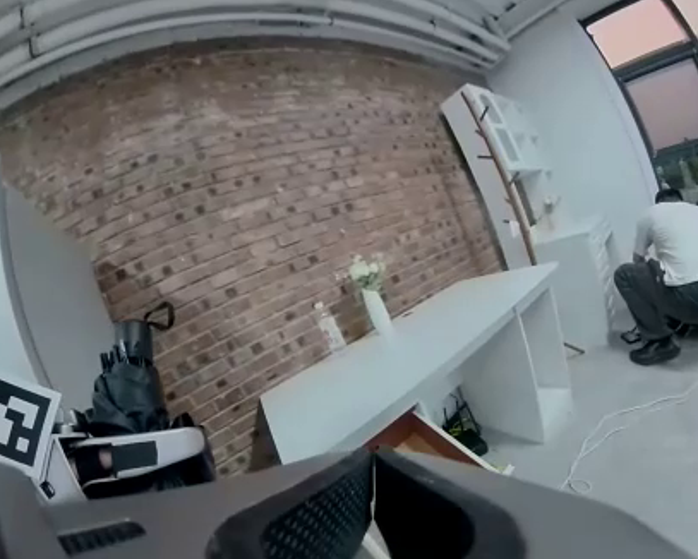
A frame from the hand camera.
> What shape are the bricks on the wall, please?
Rectangular.
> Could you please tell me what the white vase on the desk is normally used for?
It is normally used for holding flowers.
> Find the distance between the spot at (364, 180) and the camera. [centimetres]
131 cm
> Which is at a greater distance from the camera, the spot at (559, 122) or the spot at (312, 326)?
The spot at (559, 122)
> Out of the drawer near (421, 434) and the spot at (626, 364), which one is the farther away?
The spot at (626, 364)
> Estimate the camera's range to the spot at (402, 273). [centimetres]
131 cm
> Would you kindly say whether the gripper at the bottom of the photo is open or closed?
The gripper looks closed or very nearly closed, with its fingertips together.
